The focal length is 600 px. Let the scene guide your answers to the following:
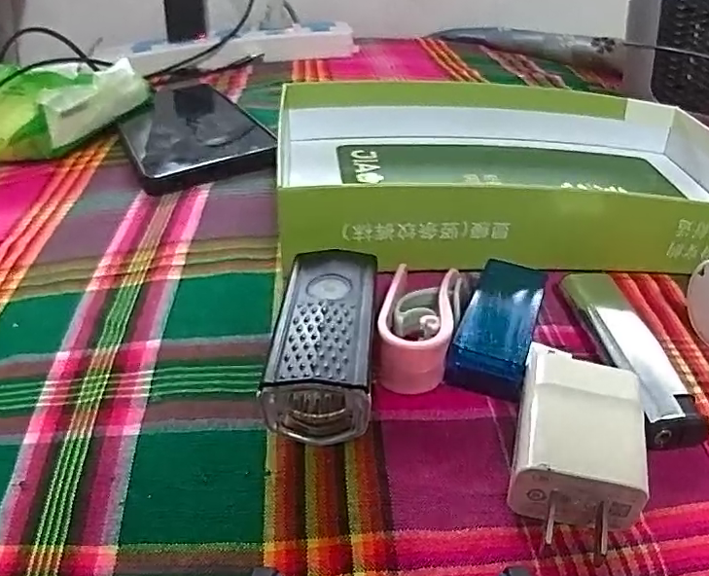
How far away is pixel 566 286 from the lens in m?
0.200

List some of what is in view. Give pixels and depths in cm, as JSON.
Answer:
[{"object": "white charger", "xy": [577, 444], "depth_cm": 12.7}, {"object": "green box", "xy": [525, 229], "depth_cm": 20.8}, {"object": "ribbed black lamp", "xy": [316, 345], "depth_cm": 15.1}]

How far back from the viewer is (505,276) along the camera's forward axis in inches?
7.49

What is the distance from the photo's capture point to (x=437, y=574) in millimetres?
119

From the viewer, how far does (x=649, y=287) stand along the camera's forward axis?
0.216m

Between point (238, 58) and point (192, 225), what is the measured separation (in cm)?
32.1

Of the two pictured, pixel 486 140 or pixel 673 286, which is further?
pixel 486 140

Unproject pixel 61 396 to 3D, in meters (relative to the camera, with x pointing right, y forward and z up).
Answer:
(-0.091, 0.169, -0.029)

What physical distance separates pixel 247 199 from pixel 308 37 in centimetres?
30.8

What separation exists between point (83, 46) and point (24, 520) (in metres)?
0.640

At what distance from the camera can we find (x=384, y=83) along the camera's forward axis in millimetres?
315

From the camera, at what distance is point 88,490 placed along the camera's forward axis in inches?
5.46

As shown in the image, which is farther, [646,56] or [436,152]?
[646,56]

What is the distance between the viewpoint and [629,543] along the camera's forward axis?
12.3cm

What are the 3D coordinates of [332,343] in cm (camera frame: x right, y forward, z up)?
(-0.6, 15.1, -1.4)

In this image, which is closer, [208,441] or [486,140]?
[208,441]

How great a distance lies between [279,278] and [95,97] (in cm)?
20.7

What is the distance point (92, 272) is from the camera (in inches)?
8.89
